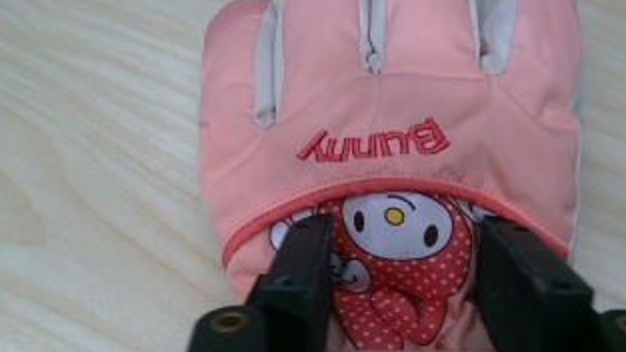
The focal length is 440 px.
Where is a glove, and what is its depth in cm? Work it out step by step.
Location: (389, 121)
Edge pixels: (211, 217), (575, 217)
Apparent size = 575 - 211 = 364 px
True size ≈ 8.3 cm
Depth = focal length · true size / apparent size = 440 · 8.3 / 364 = 10.0 cm
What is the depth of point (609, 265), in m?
0.133
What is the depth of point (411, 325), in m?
0.090
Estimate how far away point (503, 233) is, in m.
0.087
